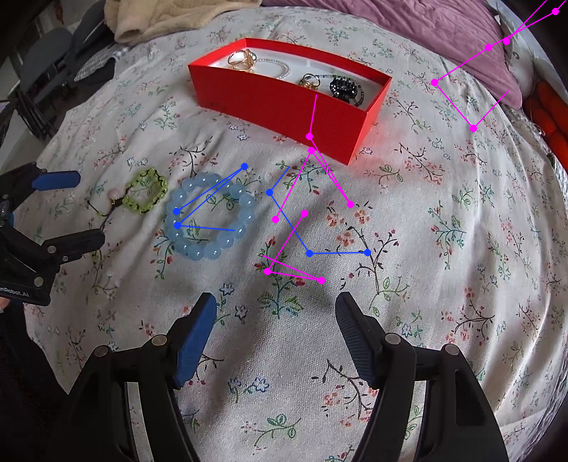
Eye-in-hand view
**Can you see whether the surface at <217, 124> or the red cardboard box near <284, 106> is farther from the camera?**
the surface at <217, 124>

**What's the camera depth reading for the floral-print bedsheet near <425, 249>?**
~5.4 in

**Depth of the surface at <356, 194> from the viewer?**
~6.0 in

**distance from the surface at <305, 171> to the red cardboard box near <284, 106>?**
~2.3 in

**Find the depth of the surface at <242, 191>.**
~6.3 in

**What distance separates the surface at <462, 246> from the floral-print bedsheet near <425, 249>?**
~1.8 in

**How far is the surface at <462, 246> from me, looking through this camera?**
~5.4 in

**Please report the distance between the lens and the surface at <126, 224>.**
~6.0 in

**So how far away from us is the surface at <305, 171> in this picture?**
~6.5 in

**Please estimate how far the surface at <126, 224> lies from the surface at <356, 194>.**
~7.4 in

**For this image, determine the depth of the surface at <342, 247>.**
~5.5 in

